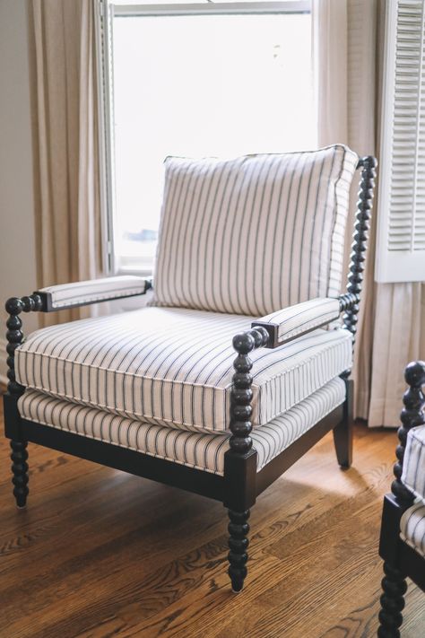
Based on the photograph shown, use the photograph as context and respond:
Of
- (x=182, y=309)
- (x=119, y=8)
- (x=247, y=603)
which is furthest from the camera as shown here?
(x=119, y=8)

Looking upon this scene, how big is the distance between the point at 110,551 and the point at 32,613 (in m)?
0.28

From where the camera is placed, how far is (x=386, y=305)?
2.37 metres

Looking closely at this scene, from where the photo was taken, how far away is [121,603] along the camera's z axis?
138cm

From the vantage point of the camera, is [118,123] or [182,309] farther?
[118,123]

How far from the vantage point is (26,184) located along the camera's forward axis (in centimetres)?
285

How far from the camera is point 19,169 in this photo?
2.87 m

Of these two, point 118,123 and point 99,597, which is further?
point 118,123

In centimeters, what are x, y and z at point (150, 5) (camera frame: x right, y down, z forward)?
(-25, -125, 248)

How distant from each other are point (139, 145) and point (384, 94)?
3.53 ft

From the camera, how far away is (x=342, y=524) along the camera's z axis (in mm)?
1718

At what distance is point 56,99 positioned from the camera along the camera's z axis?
2537 mm

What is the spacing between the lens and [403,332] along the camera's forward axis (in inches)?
94.6

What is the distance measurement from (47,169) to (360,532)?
1.87 meters

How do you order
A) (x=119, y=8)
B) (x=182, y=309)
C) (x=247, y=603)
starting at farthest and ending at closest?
(x=119, y=8)
(x=182, y=309)
(x=247, y=603)

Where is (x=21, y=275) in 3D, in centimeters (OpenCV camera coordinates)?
(-91, -20, 294)

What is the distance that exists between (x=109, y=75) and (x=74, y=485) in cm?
156

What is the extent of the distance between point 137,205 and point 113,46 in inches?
26.2

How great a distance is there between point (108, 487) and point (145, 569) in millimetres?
466

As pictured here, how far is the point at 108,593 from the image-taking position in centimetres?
141

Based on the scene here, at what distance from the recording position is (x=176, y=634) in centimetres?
128

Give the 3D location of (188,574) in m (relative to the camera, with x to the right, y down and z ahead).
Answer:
(-0.06, 0.61, 1.48)

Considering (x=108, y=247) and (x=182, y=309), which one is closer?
(x=182, y=309)
